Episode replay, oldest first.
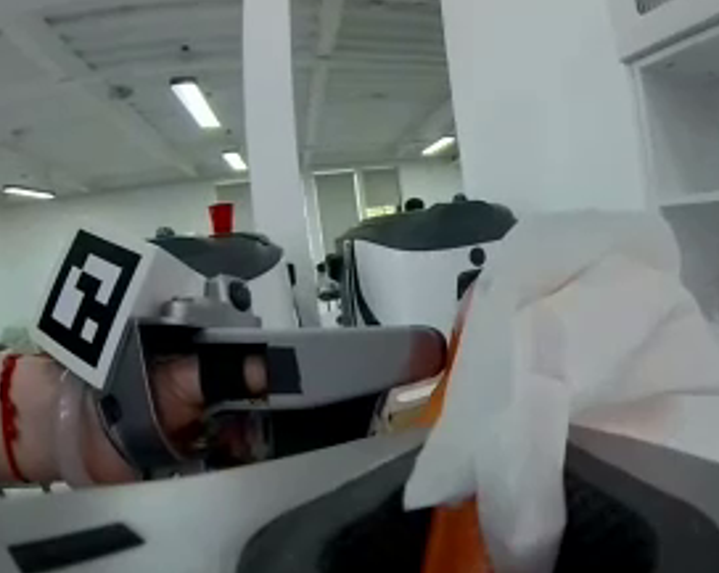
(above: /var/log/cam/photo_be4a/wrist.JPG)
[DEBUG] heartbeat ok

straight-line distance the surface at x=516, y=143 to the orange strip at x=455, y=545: 1.510 metres.
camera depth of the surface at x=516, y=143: 1.357 metres.
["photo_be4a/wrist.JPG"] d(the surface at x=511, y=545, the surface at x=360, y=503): 0.035 metres.
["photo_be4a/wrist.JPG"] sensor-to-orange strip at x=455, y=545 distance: 0.088 metres.
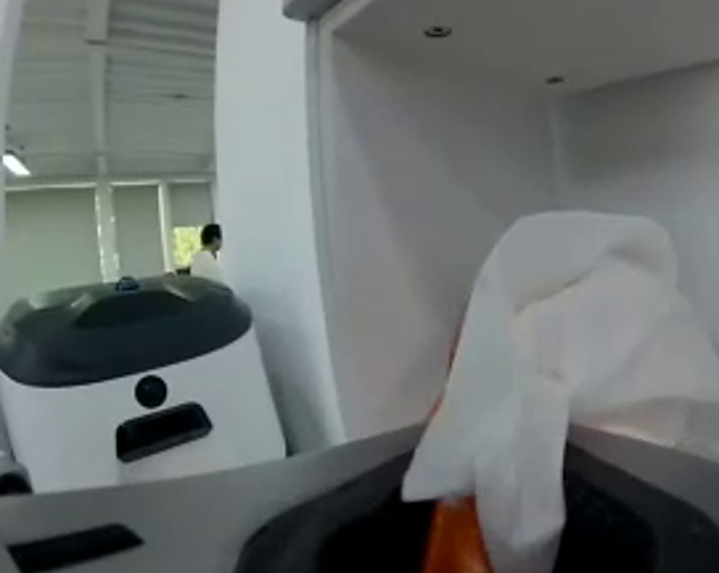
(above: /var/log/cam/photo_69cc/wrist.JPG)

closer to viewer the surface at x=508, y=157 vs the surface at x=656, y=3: The surface at x=656, y=3.
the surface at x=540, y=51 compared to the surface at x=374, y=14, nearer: The surface at x=374, y=14.
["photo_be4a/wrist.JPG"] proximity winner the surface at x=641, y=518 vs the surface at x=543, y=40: The surface at x=641, y=518.
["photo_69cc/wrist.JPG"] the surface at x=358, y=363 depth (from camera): 0.222 metres.
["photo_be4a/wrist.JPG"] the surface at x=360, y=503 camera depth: 0.078 metres.
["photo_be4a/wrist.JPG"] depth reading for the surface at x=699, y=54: 0.400 metres.
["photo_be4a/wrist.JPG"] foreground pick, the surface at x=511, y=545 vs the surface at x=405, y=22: The surface at x=511, y=545.
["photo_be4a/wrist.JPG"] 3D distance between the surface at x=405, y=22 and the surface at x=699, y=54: 2.610 metres.
